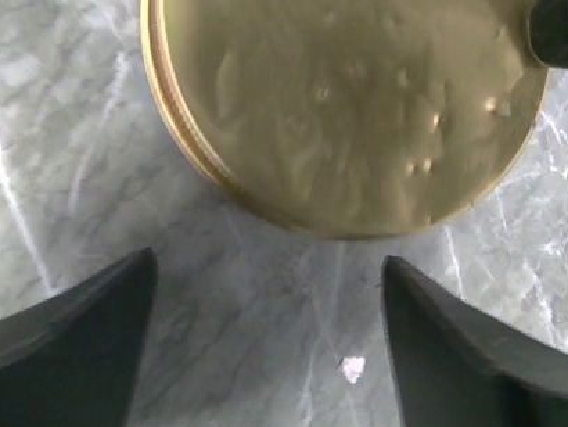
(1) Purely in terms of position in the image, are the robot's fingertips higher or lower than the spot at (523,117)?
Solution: lower
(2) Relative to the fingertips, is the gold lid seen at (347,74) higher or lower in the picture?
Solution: higher
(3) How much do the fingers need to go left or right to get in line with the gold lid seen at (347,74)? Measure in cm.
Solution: right by 1.7
